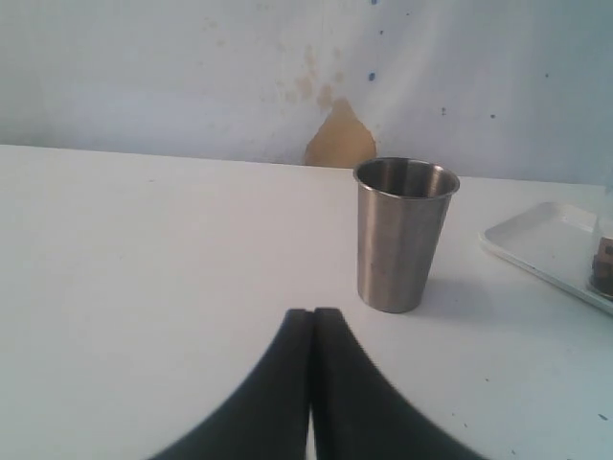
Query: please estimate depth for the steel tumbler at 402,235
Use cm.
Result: I'd estimate 36.9 centimeters.
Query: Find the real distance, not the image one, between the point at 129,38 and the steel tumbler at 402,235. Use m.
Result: approx 0.519 meters
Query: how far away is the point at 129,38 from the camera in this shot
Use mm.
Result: I'd say 676 millimeters.
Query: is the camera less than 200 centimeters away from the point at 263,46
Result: yes
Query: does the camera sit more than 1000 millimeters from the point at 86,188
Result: no
